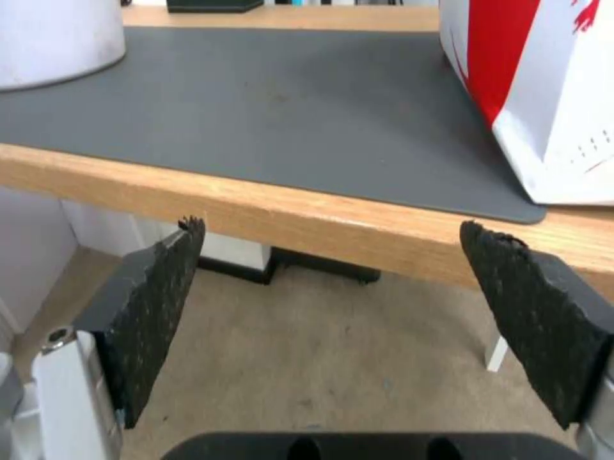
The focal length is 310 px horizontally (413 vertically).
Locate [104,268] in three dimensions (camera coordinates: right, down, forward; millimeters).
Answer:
(-872, 130, 1331)

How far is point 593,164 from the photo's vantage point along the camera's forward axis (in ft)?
0.535

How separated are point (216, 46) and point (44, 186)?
29.9cm

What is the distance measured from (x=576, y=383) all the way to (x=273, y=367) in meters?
1.027

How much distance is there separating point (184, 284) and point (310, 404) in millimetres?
923

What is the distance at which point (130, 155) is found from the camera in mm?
260

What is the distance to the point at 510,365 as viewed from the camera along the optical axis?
101.2 cm

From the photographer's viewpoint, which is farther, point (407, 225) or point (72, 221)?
point (72, 221)

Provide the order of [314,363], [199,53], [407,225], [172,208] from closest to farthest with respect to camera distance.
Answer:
[407,225], [172,208], [199,53], [314,363]

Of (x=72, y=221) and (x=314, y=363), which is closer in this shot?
(x=314, y=363)

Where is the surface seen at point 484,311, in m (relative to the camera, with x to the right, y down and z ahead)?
(0.651, 0.231, 1.149)

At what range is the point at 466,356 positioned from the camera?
103.9 centimetres

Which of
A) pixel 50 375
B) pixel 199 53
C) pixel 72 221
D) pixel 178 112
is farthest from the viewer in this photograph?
pixel 72 221

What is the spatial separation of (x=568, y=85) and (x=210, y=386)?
41.13 inches

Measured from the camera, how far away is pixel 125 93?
362 mm

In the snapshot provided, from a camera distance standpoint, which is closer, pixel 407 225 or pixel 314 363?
pixel 407 225

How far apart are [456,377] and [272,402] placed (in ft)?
1.911

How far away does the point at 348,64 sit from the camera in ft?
1.307

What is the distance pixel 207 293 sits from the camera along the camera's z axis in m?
1.270

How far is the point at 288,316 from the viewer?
117.0cm

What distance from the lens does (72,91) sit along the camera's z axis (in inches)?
14.70

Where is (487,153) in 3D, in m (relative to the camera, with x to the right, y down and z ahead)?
(0.131, -0.041, 0.227)

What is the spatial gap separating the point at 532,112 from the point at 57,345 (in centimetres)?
21.8
